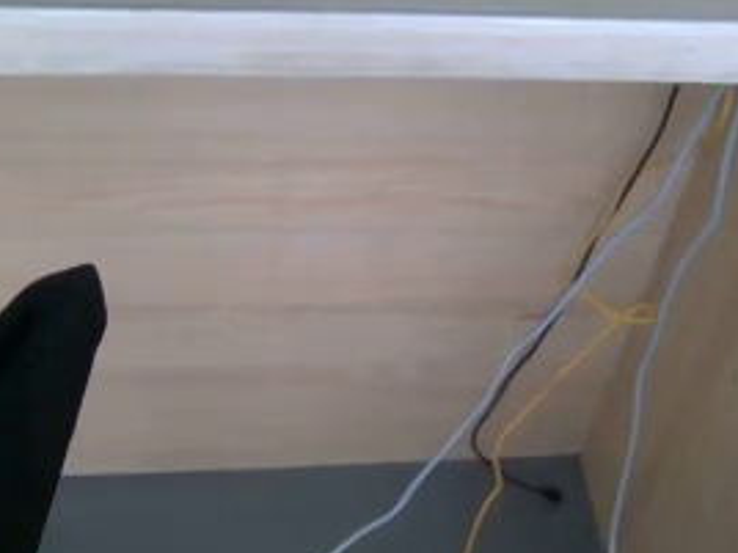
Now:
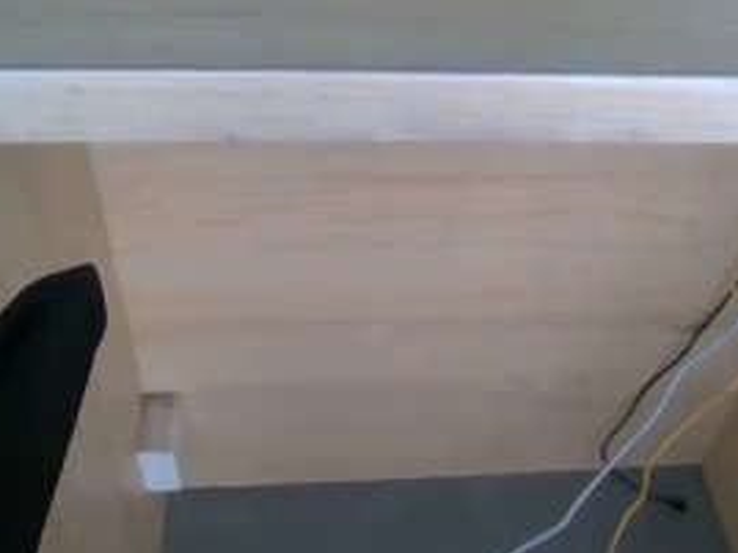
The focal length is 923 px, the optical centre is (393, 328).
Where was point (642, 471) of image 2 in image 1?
[518, 462]
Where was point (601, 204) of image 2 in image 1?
[426, 190]
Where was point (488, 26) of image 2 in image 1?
out of view
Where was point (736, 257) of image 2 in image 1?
[573, 244]
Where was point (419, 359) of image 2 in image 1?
[270, 345]
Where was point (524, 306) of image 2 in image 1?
[366, 293]
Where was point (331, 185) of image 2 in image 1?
[149, 169]
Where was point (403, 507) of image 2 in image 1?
[274, 494]
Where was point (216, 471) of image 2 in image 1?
[86, 457]
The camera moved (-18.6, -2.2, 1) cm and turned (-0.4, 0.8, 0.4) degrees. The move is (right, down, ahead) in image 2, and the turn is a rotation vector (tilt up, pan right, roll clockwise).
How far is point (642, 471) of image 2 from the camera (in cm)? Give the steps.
Same point in image 1: (518, 462)
Lens distortion: small
Without the rotation = (518, 462) rotated by (0.4, -0.8, -0.4) degrees = (506, 454)
Parallax in x = 506 − 642 = -136 px
Pixels from centre = 506 − 393 = 113 px
Depth = (focal length × move right − pixels from centre × move ahead) / parallax = (923 × (-18.6) − 113 × 1) / (-136) = (-17167.8 − 113) / (-136) = -17280.8 / (-136) = 127.1 cm
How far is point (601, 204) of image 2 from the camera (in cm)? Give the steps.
Same point in image 1: (426, 190)
Lens distortion: small
Without the rotation = (426, 190) rotated by (0.4, -0.8, -0.4) degrees = (412, 183)
Parallax in x = 412 − 601 = -189 px
Pixels from centre = 412 − 393 = 19 px
Depth = (focal length × move right − pixels from centre × move ahead) / parallax = (923 × (-18.6) − 19 × 1) / (-189) = (-17167.8 − 19) / (-189) = -17186.8 / (-189) = 90.9 cm
